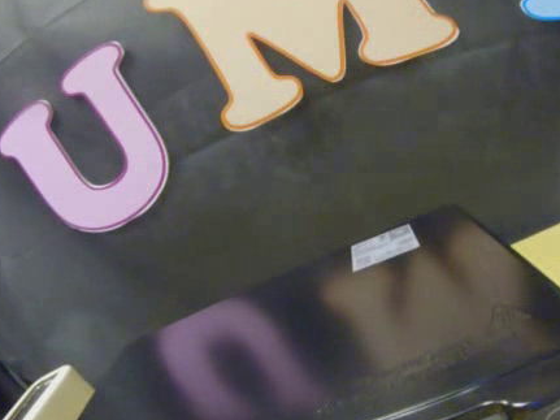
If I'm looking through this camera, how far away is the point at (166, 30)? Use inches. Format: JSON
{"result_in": 22.6}
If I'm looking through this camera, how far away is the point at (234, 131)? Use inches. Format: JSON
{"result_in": 24.1}
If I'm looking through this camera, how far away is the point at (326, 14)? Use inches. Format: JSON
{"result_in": 21.4}
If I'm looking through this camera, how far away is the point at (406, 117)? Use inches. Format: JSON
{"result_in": 22.7}
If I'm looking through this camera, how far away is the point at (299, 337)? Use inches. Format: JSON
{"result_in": 8.8}
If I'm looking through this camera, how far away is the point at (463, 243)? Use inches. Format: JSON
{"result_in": 9.7}
